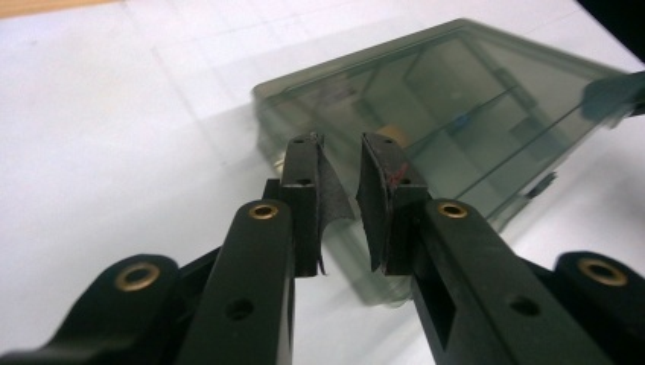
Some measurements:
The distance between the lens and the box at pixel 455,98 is 23.8 centimetres.
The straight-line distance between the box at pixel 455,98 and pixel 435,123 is 3.4 centimetres.
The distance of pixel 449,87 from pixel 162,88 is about 20.2 centimetres.
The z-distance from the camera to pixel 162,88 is 22.0 centimetres.
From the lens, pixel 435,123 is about 22.1 centimetres away.
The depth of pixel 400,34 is 31.7 centimetres.
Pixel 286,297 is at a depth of 6.0 centimetres.
